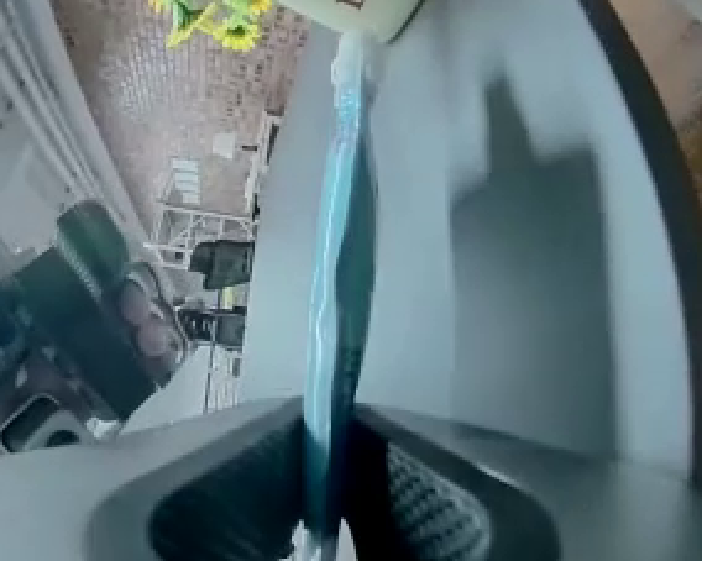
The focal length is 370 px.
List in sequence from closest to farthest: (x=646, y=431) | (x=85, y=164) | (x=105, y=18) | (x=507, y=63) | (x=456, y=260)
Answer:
1. (x=646, y=431)
2. (x=507, y=63)
3. (x=456, y=260)
4. (x=105, y=18)
5. (x=85, y=164)

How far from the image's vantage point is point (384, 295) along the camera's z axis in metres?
0.19

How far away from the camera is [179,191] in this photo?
417.5 centimetres

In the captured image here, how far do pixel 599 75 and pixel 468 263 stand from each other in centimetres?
7.0

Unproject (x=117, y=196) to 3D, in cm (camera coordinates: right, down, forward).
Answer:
(-312.0, -103.1, 433.4)

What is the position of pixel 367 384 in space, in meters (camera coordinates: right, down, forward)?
(0.008, 0.054, 0.196)

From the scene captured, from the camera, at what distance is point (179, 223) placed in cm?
485.1

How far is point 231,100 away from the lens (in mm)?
2574

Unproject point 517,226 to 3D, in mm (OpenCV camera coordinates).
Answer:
(48, -14, 101)

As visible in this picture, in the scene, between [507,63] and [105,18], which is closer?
[507,63]

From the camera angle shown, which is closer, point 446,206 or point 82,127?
point 446,206

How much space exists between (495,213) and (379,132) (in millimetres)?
127

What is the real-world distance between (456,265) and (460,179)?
0.03 meters

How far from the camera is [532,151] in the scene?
95mm

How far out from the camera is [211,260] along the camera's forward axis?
256.8 centimetres

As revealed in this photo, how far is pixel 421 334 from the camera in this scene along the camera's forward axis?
0.15 meters

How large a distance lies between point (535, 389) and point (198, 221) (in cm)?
521.9

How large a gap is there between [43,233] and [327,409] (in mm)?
4615

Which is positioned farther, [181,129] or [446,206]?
[181,129]

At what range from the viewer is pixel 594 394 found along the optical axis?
7.5 cm

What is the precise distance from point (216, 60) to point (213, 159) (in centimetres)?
139.1

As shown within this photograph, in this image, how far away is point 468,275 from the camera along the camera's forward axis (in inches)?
4.87

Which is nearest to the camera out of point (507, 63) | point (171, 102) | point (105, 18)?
point (507, 63)
